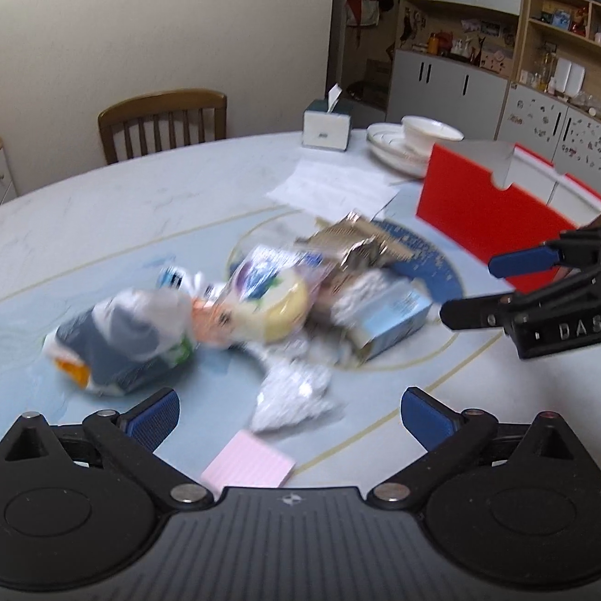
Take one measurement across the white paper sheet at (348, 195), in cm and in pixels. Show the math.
Actual size: about 15.1 cm
Opposite edges: (283, 182), (387, 203)
Apparent size = sqrt((387 - 283)^2 + (203 - 182)^2) = 106 px
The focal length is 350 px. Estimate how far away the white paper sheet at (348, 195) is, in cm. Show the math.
Distance = focal length * actual size / apparent size = 350 * 15.1 / 106 = 49.9 cm
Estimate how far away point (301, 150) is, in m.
0.59
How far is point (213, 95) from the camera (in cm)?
98.9
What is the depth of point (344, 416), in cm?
23.2
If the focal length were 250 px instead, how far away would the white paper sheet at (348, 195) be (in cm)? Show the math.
Distance = focal length * actual size / apparent size = 250 * 15.1 / 106 = 35.6 cm
